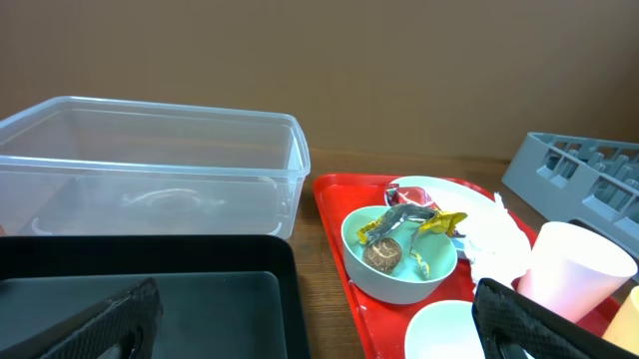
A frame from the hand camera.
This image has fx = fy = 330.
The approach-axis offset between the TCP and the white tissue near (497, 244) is 8.5 inches.
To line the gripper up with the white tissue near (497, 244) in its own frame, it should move 7.6 inches to the right and 5.7 inches down.
